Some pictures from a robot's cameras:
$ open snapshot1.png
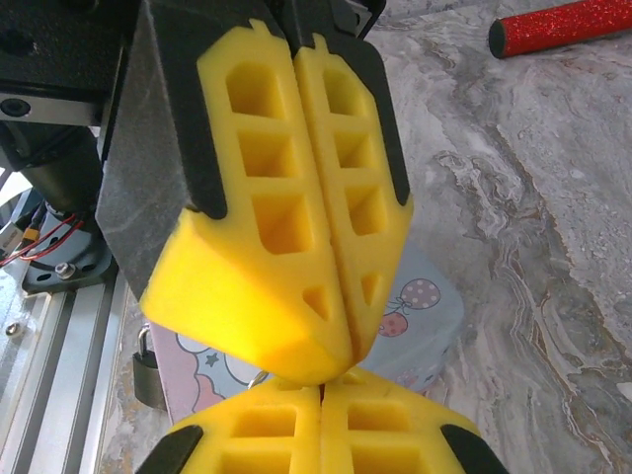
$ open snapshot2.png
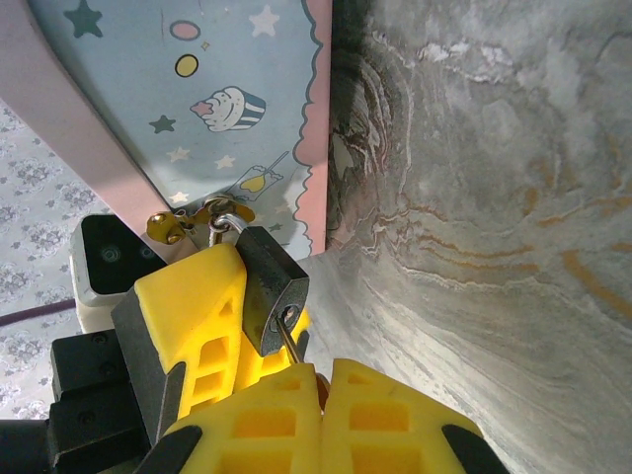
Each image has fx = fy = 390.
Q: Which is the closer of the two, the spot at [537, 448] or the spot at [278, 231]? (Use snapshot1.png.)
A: the spot at [278, 231]
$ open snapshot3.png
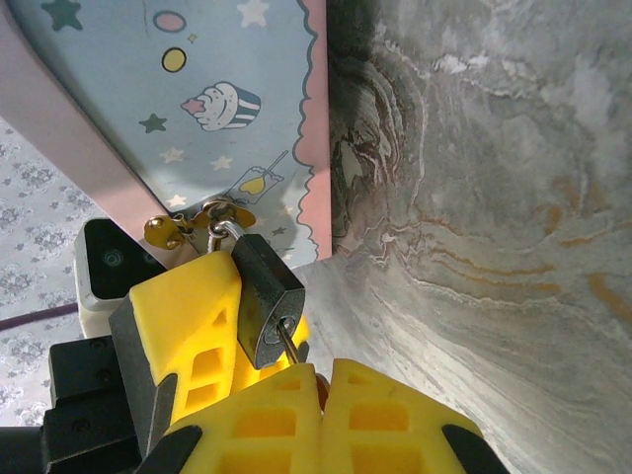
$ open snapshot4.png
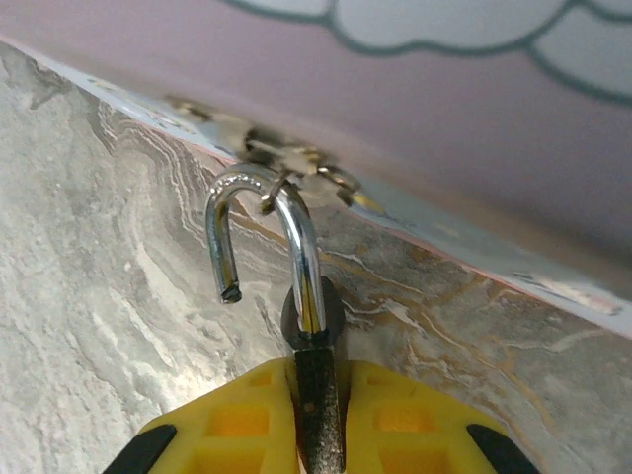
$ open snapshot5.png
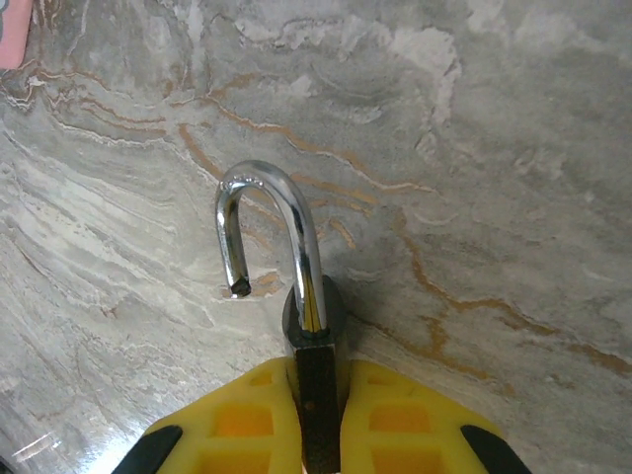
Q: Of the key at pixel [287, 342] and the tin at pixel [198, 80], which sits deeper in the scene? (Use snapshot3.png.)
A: the key
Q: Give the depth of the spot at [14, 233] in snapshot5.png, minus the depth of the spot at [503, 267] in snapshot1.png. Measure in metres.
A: -0.078 metres
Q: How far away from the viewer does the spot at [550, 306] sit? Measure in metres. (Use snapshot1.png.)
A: 0.239 metres
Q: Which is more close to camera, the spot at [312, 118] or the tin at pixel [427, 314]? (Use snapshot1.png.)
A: the spot at [312, 118]
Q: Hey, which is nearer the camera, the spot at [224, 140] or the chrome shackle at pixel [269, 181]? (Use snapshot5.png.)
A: the chrome shackle at pixel [269, 181]
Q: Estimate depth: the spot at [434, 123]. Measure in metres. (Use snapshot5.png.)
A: 0.074 metres
